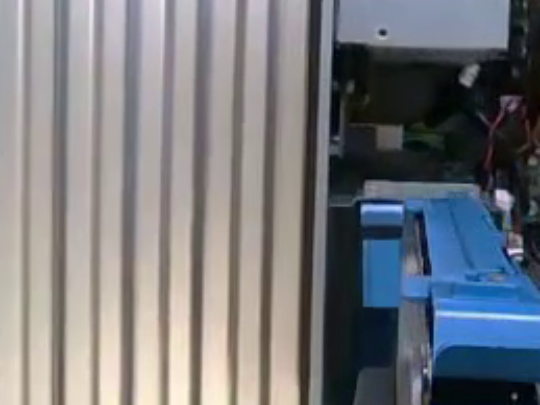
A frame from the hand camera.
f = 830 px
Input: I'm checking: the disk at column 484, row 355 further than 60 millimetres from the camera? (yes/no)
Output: Yes
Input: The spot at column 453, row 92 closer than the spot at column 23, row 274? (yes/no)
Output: Yes
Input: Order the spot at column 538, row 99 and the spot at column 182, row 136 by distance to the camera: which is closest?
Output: The spot at column 538, row 99
